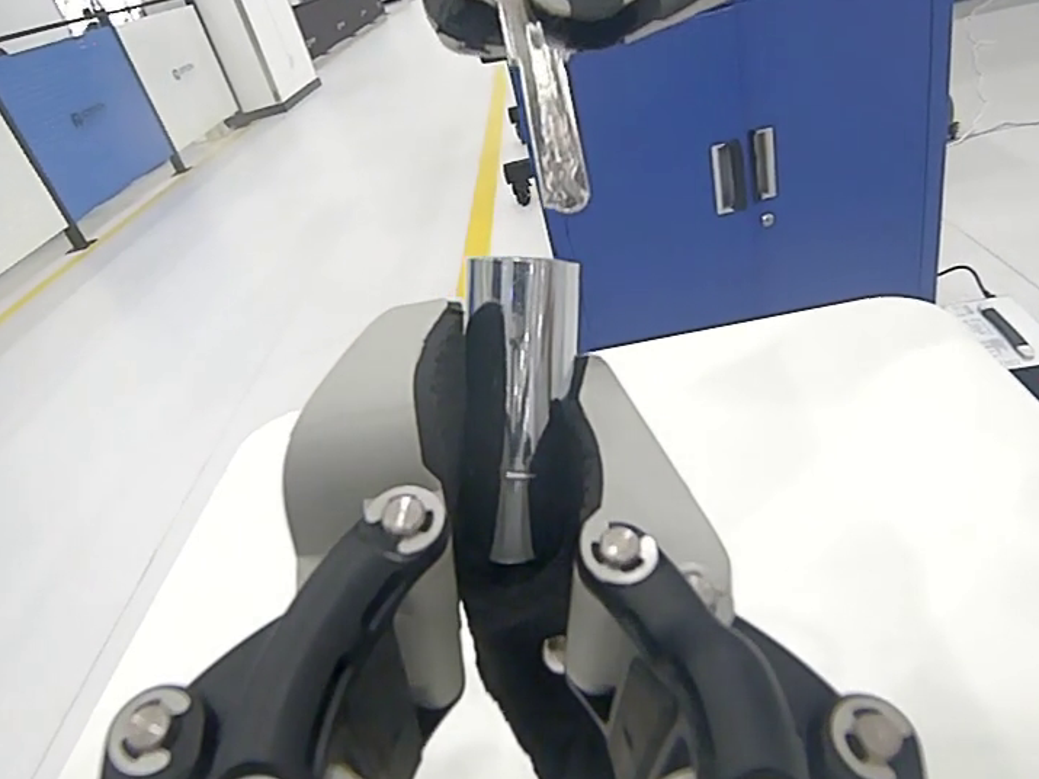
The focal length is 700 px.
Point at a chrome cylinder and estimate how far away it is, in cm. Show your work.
Pixel: (522, 362)
Endpoints: (523, 256), (523, 557)
Size in the image = 557 − 256 = 301 px
Actual size ≈ 4.6 cm
Depth = focal length × actual size ÷ size in the image = 700 × 4.6 ÷ 301 = 10.7 cm
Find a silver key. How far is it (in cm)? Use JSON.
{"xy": [534, 58], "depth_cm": 11.1}
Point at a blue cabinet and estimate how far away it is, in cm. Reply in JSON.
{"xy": [788, 176], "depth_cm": 105.7}
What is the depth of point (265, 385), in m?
2.029
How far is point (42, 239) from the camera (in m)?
3.785
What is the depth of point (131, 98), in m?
4.673
